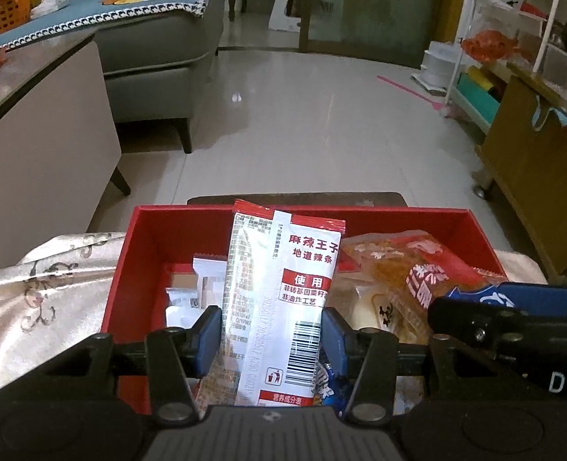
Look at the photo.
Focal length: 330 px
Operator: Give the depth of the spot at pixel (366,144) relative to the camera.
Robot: roughly 0.944 m
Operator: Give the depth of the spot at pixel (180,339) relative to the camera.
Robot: roughly 0.103 m
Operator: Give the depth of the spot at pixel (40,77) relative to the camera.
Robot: roughly 0.315 m
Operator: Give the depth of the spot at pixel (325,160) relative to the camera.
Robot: roughly 0.869 m
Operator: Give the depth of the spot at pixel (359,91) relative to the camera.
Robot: roughly 1.216 m
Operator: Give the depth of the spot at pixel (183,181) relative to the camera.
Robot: roughly 0.768 m
